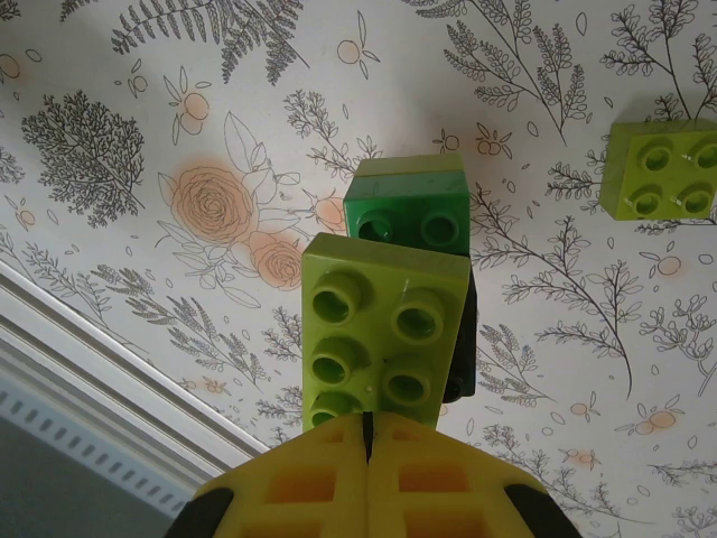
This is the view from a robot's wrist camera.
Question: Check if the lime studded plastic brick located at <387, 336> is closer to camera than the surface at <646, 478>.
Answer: yes

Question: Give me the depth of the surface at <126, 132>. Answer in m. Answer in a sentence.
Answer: The z-distance from the camera to the surface at <126, 132> is 0.189 meters.

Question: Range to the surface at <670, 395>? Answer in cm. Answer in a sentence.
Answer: The distance from the camera to the surface at <670, 395> is 21.9 centimeters.

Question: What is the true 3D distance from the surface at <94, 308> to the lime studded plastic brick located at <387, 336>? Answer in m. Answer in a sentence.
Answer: Measured point to point, the surface at <94, 308> and the lime studded plastic brick located at <387, 336> are 0.218 meters apart.

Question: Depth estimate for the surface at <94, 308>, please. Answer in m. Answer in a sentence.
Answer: From where the picture was taken, the surface at <94, 308> is about 0.242 meters away.

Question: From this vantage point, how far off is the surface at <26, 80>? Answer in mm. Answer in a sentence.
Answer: The estimated depth of the surface at <26, 80> from the camera is 184 millimeters.

